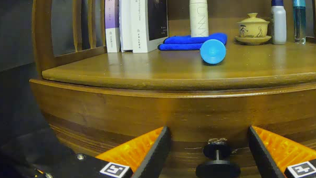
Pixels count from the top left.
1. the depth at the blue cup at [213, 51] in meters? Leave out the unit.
0.20
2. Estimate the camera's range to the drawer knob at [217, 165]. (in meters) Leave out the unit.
0.11
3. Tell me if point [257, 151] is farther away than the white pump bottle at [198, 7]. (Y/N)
N
